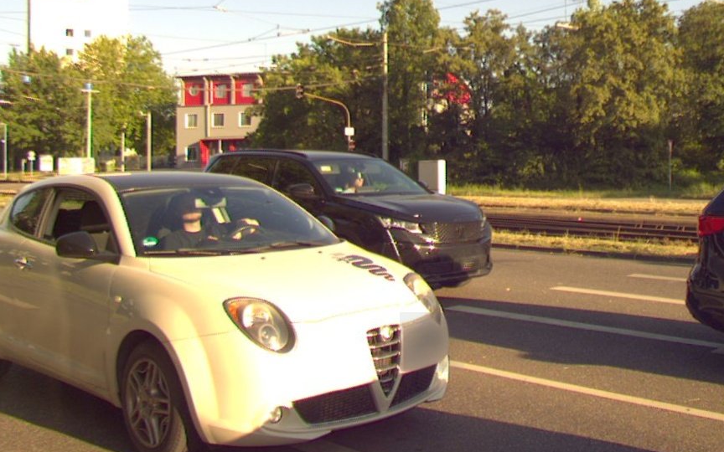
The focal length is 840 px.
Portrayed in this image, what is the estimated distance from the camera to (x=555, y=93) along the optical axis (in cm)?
5356

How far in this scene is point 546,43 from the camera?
6003cm

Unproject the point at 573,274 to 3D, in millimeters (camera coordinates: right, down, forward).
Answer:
(2942, 660, 11411)

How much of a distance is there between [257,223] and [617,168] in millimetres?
43101

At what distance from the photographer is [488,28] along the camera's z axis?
177 feet

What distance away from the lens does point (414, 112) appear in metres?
66.0

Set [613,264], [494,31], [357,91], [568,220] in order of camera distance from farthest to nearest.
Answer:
[357,91] > [494,31] > [568,220] > [613,264]

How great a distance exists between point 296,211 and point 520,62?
53044 millimetres

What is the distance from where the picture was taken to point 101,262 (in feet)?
16.0

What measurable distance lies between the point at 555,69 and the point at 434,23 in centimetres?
1141

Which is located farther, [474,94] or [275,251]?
[474,94]

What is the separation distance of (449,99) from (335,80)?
11.0 meters

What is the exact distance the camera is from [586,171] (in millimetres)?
47007

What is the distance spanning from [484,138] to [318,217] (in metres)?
51.8

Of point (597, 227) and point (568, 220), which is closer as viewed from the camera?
point (597, 227)

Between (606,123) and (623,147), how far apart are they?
6043mm

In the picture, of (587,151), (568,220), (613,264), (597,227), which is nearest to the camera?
(613,264)

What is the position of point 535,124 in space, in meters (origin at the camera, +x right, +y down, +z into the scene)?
(10.96, -6.18, 51.57)

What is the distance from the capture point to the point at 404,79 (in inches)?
2438

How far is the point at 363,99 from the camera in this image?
210 feet

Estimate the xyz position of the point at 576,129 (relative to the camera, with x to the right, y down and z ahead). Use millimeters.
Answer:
(12670, -5483, 47911)

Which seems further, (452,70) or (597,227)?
(452,70)

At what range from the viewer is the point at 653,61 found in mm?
44039
